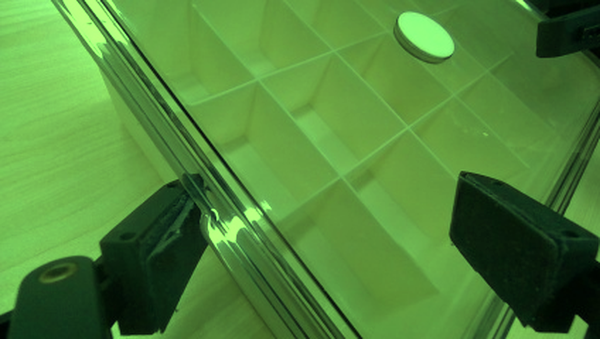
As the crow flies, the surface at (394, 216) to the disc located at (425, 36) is 4 inches.
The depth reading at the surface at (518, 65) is 10 inches.
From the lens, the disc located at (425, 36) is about 6 inches away.
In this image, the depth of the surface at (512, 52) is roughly 10 inches.
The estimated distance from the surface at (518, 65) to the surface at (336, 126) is 6 inches.
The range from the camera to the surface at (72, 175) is 6 inches.
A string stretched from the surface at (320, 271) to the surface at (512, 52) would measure 9 inches.
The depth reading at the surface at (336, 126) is 8 inches.
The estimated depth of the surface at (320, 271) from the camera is 6 inches.
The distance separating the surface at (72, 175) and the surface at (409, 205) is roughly 7 inches.
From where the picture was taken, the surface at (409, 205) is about 7 inches away.
